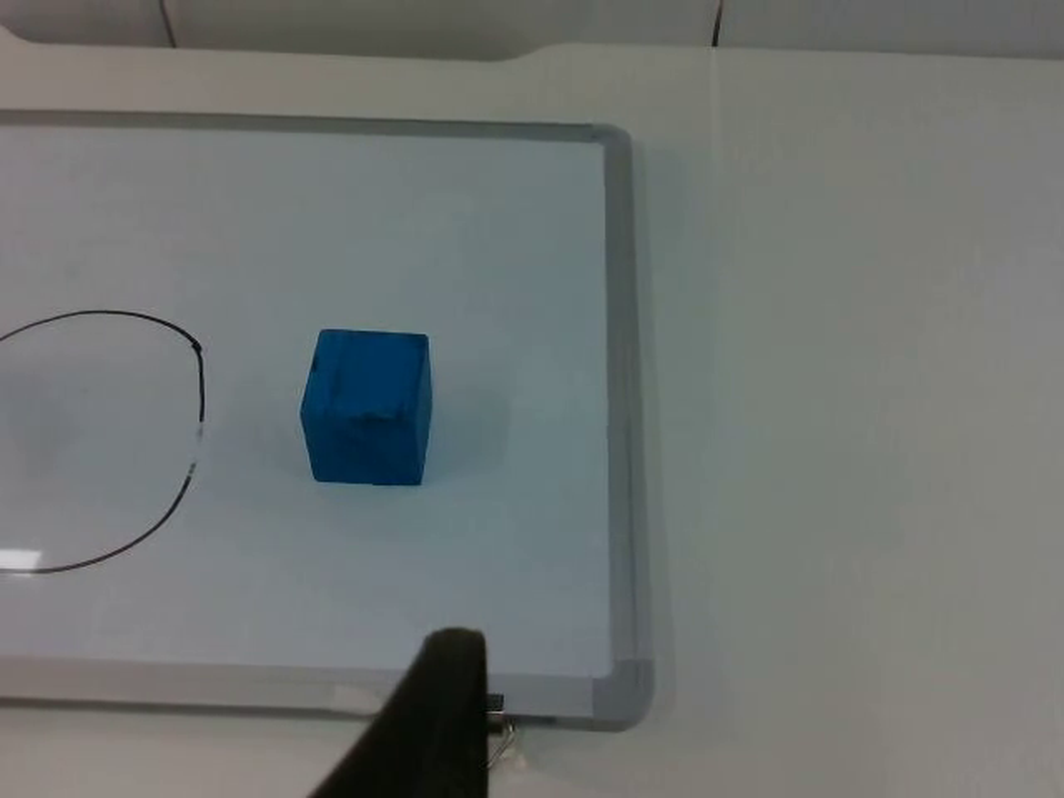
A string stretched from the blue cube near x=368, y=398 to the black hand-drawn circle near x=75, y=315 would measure 20.5 cm.
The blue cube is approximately 5.8 cm in width.
